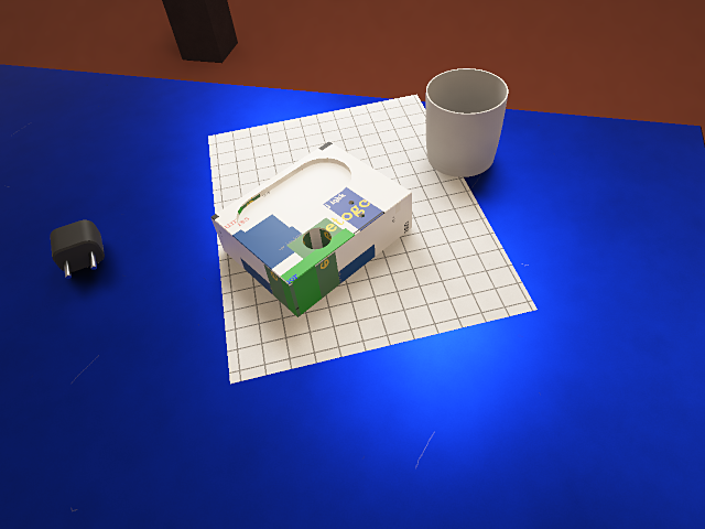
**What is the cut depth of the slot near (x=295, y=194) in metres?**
0.005

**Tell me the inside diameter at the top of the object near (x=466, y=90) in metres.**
0.062

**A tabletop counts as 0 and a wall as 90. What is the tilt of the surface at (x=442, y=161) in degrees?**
85

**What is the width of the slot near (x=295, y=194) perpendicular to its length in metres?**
0.046

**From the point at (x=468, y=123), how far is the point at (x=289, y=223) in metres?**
0.158

